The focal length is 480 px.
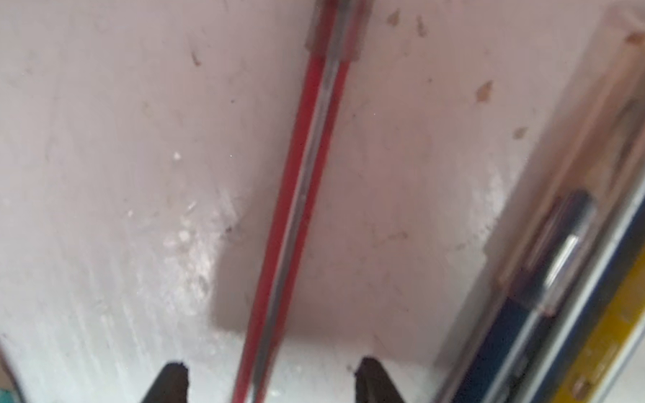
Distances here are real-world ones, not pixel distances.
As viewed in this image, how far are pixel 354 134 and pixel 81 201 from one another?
6.2cm

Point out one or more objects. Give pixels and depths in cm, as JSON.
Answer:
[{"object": "dark pencil", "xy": [497, 355], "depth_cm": 10.5}, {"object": "red pencil", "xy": [285, 219], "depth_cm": 10.2}]

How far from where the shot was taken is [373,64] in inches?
3.54

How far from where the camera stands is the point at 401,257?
0.345 feet

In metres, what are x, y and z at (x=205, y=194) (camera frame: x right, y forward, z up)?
(-0.025, 0.103, 0.002)

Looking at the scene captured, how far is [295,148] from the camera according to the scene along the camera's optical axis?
9.5 centimetres

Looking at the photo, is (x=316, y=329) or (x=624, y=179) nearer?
(x=624, y=179)

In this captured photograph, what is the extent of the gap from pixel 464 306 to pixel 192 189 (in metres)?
0.061

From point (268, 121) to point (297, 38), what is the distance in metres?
0.017

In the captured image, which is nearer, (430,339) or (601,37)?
(601,37)

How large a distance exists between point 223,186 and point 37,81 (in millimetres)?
45

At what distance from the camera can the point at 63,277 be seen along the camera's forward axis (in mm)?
114

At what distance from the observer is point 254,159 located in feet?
0.324

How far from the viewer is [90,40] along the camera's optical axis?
0.091 metres

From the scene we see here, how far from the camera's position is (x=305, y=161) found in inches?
3.81

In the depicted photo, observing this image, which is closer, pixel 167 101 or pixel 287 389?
pixel 167 101

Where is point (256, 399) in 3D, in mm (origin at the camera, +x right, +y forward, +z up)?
(-16, 121, -42)

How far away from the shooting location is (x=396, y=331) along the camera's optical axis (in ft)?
0.367
